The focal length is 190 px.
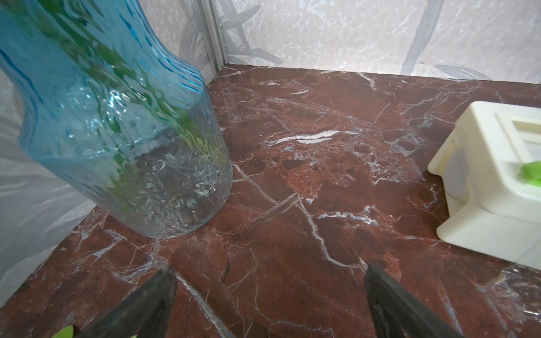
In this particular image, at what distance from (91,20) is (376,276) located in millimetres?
185

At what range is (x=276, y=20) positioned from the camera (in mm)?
367

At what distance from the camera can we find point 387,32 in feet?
1.083

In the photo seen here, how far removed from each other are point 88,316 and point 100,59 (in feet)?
0.603

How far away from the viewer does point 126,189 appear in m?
0.131

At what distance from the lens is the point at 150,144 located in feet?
0.392

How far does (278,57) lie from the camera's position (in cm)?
41.5

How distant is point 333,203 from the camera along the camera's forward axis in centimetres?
19.7

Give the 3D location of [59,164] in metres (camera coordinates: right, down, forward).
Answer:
(-0.124, -0.002, 0.112)

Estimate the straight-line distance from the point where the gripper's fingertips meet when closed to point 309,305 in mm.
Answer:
77

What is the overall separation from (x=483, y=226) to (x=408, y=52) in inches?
12.86

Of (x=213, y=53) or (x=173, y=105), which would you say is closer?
(x=173, y=105)

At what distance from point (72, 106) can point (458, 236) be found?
11.09 inches

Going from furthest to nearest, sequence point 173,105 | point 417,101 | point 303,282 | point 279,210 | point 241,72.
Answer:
point 241,72 → point 417,101 → point 279,210 → point 303,282 → point 173,105

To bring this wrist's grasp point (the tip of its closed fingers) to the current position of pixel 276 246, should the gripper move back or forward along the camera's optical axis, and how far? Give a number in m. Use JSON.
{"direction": "forward", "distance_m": 0.080}

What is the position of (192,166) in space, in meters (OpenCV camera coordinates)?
(-0.061, -0.001, 0.151)

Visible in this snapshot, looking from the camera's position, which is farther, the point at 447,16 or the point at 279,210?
the point at 447,16

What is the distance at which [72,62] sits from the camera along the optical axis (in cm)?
10.0

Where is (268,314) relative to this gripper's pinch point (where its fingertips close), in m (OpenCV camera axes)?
(-0.001, 0.054, 0.050)

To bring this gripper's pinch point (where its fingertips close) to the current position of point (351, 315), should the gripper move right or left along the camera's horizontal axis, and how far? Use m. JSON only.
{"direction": "right", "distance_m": 0.061}

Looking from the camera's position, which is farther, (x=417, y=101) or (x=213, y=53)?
(x=213, y=53)

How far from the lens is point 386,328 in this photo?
80mm

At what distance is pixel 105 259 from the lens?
18.1cm

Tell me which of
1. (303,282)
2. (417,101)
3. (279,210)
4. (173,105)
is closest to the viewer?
(173,105)

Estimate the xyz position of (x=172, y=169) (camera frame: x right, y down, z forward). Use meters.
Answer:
(-0.071, 0.001, 0.139)

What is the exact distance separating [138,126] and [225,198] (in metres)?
0.110

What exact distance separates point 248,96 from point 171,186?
238mm
